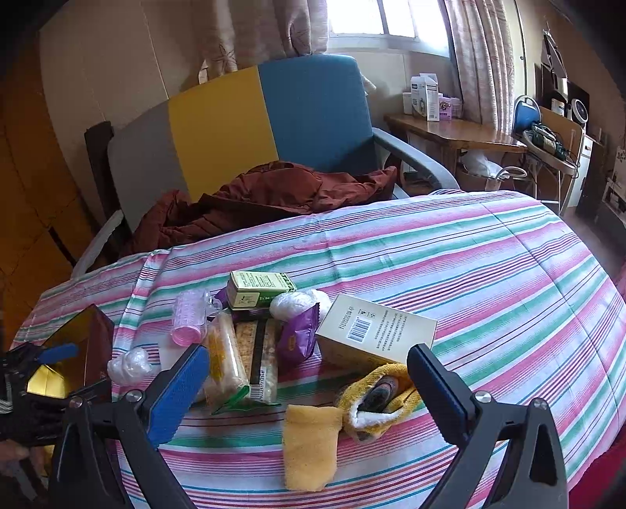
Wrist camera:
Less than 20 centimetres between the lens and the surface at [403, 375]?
Yes.
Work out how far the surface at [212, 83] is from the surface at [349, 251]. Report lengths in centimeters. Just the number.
84.5
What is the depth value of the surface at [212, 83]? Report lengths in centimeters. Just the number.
63.5
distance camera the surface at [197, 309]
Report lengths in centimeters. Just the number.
24.2
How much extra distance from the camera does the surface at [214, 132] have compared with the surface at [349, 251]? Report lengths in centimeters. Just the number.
38.9
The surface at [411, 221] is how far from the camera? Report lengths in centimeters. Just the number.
36.4
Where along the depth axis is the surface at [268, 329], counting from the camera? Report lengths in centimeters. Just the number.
24.6
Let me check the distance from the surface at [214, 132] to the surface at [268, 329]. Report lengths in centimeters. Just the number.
80.7
